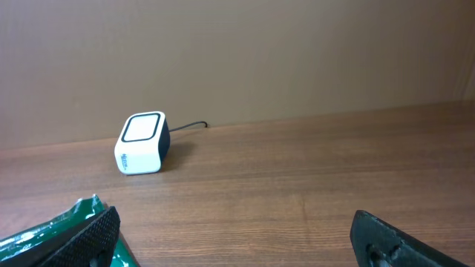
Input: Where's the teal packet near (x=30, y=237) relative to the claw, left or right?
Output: The teal packet near (x=30, y=237)? left.
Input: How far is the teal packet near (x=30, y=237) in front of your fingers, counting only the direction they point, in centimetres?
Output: 16.9 cm along the approach axis.
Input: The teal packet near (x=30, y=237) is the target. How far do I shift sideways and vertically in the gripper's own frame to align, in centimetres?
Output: The gripper should go 28.7 cm to the left and 20.1 cm down.
